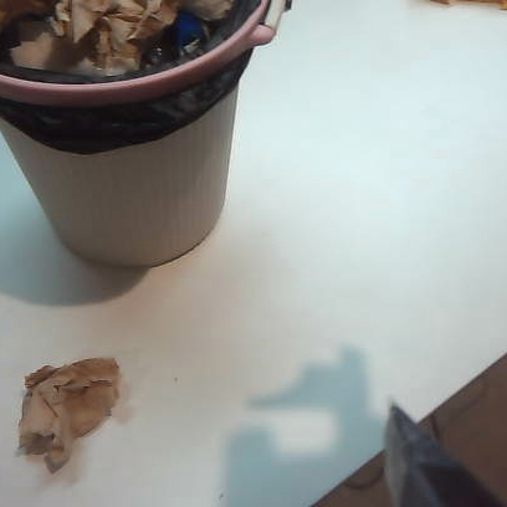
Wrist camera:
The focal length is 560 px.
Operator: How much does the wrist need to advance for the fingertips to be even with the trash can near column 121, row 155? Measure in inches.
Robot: 12.2
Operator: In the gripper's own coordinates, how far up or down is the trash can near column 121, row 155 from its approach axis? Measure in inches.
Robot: down: 3.3
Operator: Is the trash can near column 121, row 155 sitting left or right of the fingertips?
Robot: left
